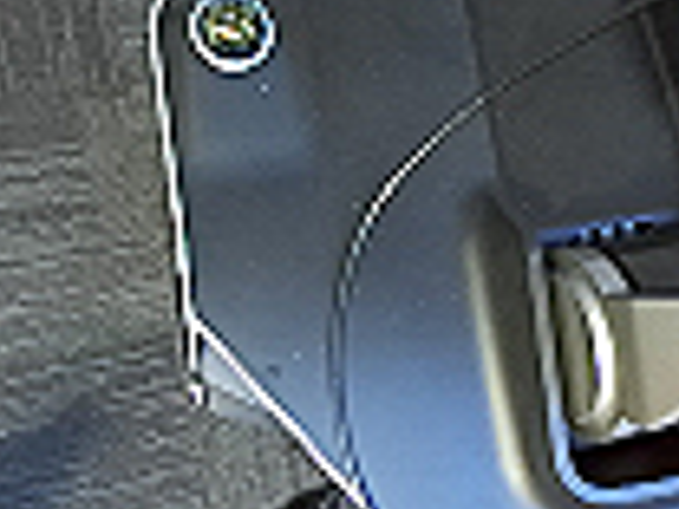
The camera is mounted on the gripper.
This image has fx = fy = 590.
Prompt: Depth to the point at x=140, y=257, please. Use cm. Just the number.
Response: 67.2

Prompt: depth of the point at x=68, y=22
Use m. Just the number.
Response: 0.667

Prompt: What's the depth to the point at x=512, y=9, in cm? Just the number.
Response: 48.6

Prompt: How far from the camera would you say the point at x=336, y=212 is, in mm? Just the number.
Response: 405

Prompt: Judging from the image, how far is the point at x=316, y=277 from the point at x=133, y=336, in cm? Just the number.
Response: 35.2

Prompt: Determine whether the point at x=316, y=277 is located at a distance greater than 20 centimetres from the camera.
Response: Yes

